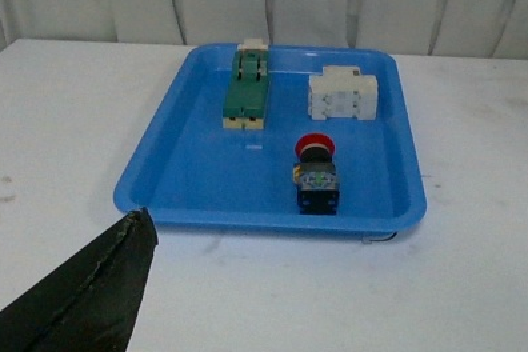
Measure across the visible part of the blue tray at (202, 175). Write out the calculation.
Real size ~ 26.1 cm
Edge pixels: (145, 130), (413, 146)
Size in the image = sqrt((413 - 145)**2 + (146 - 130)**2) = 268 px
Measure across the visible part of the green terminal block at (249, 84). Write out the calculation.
Real size ~ 4.3 cm
Edge pixels: (230, 82), (267, 87)
Size in the image = sqrt((267 - 230)**2 + (87 - 82)**2) = 37 px
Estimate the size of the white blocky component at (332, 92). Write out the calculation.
Real size ~ 7.5 cm
Edge pixels: (308, 92), (376, 92)
Size in the image = 376 - 308 = 68 px
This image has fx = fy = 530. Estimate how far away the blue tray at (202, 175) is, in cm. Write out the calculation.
Distance from the camera = focal length * real size / size in the image = 530 * 26.1 / 268 = 51.6 cm
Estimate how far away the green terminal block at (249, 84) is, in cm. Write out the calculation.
Distance from the camera = focal length * real size / size in the image = 530 * 4.3 / 37 = 61.6 cm
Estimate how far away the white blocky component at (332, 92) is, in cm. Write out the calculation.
Distance from the camera = focal length * real size / size in the image = 530 * 7.5 / 68 = 58.5 cm
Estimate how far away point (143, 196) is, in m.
0.46
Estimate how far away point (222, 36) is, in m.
0.73
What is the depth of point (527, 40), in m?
0.73
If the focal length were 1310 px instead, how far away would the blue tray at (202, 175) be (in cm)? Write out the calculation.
Distance from the camera = focal length * real size / size in the image = 1310 * 26.1 / 268 = 127.6 cm
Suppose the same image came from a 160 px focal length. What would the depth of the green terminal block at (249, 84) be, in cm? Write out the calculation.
Distance from the camera = focal length * real size / size in the image = 160 * 4.3 / 37 = 18.6 cm
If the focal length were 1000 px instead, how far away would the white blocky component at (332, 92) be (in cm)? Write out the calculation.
Distance from the camera = focal length * real size / size in the image = 1000 * 7.5 / 68 = 110.3 cm
